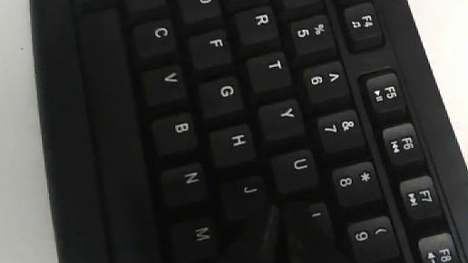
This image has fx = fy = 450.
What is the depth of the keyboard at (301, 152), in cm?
16.2
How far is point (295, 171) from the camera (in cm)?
15.3
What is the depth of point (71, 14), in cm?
17.5
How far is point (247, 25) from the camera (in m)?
0.166
